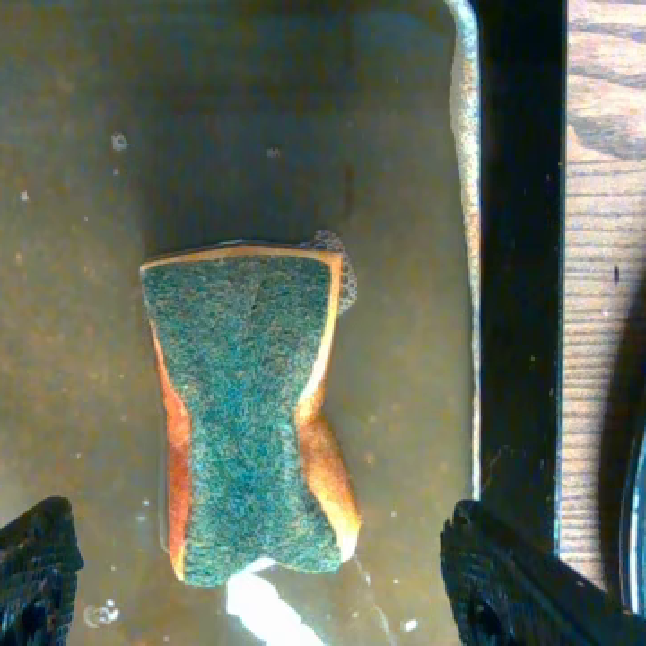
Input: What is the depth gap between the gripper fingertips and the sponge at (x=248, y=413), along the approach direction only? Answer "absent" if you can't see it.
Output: 0.054 metres
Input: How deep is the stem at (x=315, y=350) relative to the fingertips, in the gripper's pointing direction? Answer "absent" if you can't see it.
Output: absent
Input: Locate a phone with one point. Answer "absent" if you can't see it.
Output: absent
